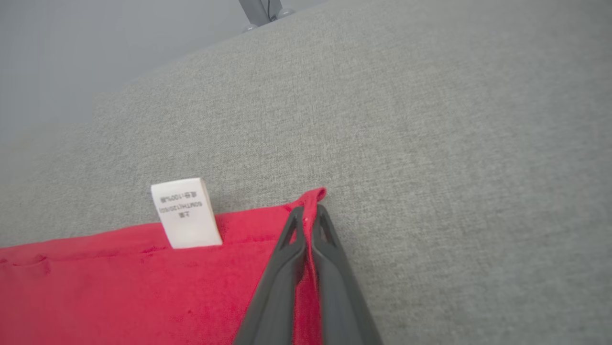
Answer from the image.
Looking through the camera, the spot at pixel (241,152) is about 5.2 inches away.
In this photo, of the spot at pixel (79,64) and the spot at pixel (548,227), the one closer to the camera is the spot at pixel (548,227).
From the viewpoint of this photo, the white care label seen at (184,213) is 4.0 inches away.
